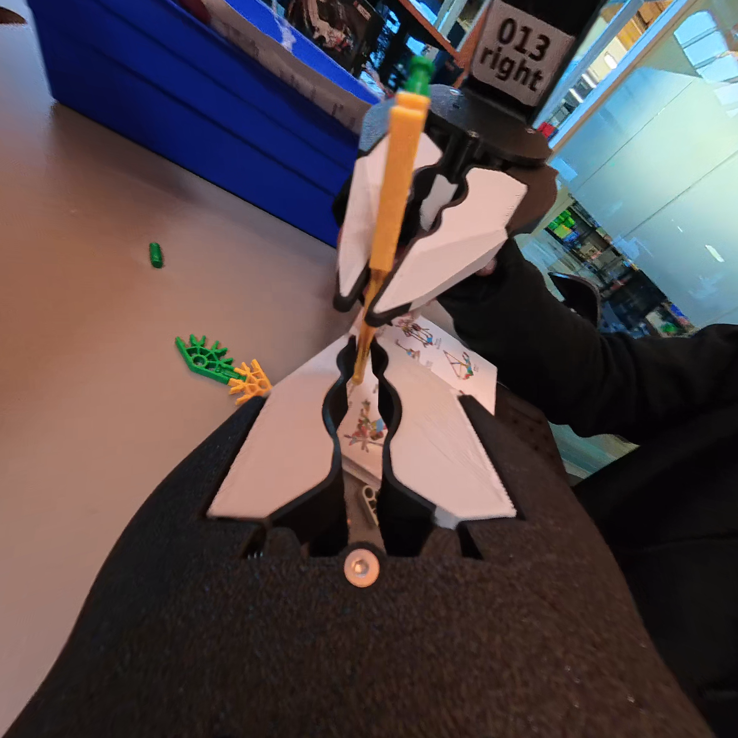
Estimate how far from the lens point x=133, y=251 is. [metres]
roughly 0.200 m
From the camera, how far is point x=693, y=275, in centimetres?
roughly 192.4 cm
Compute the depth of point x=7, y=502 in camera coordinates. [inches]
roughly 4.5 in
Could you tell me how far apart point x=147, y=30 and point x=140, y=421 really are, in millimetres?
roughly 251 mm
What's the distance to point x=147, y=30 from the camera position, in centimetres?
roughly 20.0 cm
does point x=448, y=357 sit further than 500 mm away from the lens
no
